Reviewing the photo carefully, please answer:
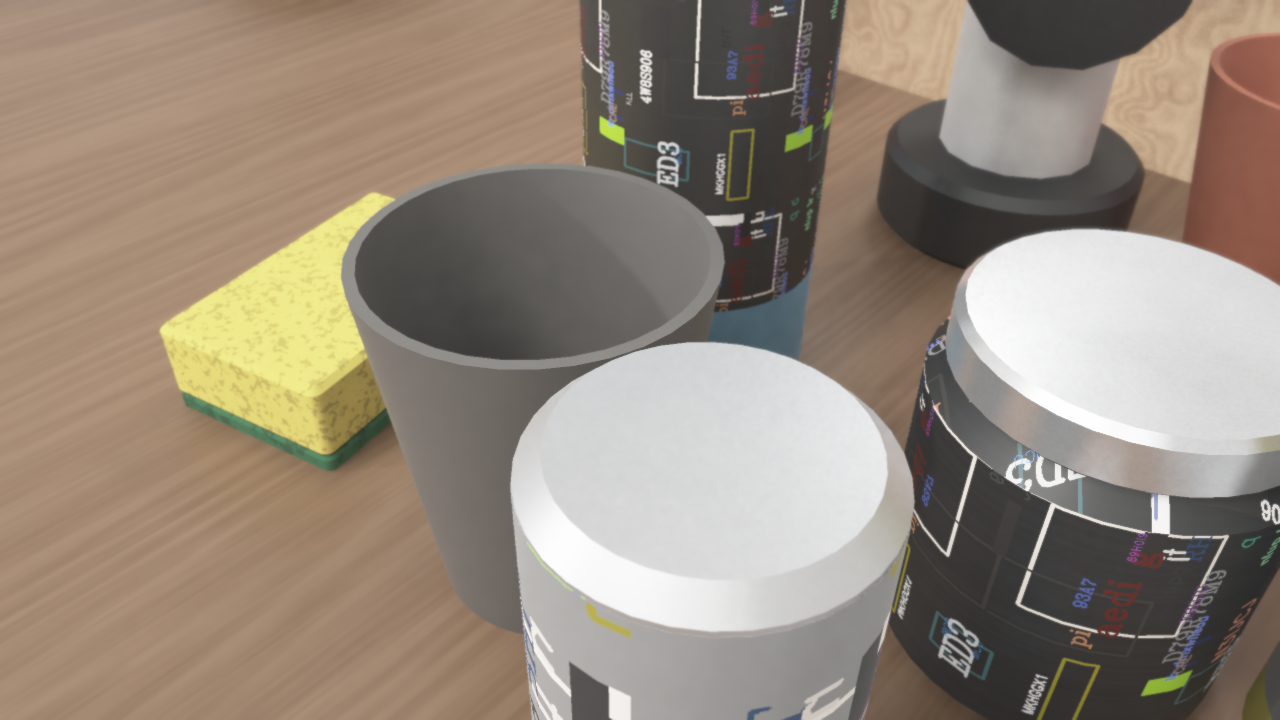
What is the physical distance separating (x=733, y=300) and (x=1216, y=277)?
13.2 cm

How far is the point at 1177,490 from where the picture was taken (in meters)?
0.20

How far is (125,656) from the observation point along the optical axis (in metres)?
0.27

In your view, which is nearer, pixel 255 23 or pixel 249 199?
pixel 249 199

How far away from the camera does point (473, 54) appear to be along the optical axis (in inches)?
23.06

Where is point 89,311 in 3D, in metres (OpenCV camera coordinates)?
(-0.204, -0.018, 0.389)

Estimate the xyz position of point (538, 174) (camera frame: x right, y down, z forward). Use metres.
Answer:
(-0.026, -0.048, 0.270)

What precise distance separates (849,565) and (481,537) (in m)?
0.14

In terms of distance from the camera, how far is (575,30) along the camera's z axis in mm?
616

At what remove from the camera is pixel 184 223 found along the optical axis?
0.44 m

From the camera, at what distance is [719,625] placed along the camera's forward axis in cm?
11.9

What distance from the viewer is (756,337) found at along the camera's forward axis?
0.33 m

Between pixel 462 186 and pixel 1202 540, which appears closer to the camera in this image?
pixel 1202 540

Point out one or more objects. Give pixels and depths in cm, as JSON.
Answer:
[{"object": "cup", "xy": [513, 300], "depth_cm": 28.6}]

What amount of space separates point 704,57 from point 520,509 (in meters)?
0.17

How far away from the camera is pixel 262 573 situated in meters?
0.29

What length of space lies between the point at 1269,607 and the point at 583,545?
0.24 m
